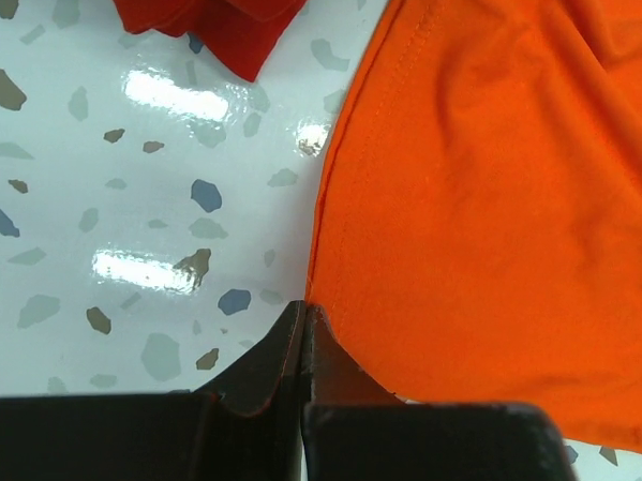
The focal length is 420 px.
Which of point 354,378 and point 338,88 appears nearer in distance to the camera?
point 354,378

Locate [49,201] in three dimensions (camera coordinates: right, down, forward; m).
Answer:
(-0.117, -0.017, 0.181)

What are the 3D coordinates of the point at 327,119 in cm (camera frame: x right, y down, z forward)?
(0.3, -5.6, 19.4)

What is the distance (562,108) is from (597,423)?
0.178 m

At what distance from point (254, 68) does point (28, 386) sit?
0.175m

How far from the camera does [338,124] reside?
19.4 centimetres

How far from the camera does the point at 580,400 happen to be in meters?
0.229

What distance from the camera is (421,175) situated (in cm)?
20.2

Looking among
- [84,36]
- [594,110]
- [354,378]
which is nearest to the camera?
[354,378]

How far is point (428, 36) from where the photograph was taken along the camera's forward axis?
195 mm

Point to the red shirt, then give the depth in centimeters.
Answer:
(217, 14), 15.8 centimeters

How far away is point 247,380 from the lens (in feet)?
0.263

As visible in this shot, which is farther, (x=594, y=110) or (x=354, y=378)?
(x=594, y=110)

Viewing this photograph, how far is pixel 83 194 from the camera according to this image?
18.3cm

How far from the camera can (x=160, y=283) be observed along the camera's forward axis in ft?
0.632

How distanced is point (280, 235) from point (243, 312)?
0.041m

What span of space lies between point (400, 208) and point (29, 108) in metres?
0.167

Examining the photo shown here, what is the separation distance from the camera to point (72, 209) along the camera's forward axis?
0.600ft
